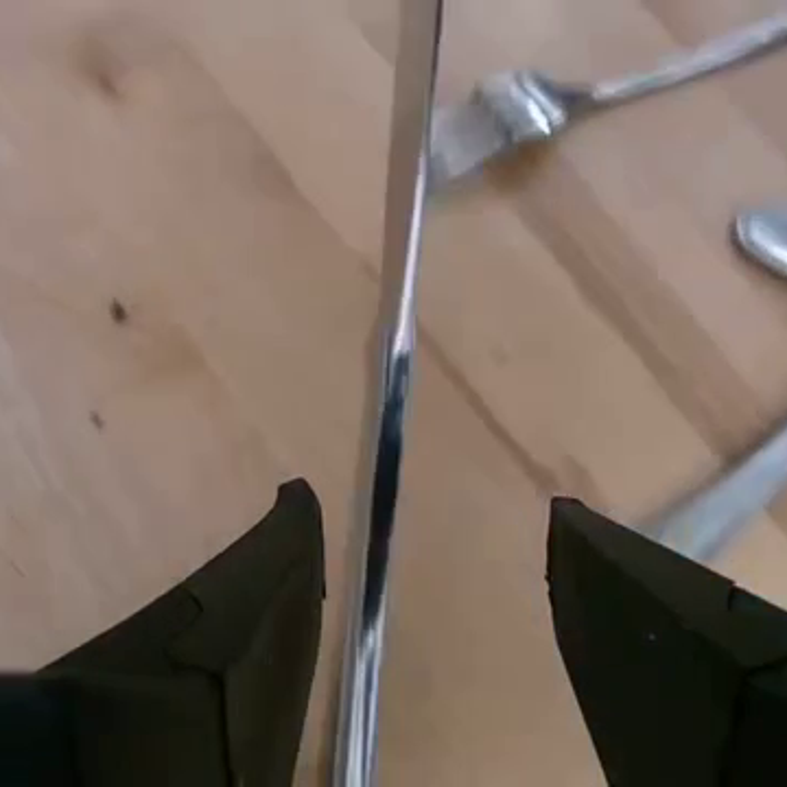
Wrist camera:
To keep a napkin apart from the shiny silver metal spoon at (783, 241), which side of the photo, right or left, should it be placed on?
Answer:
left
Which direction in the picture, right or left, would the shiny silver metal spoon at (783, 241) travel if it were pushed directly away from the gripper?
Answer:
right
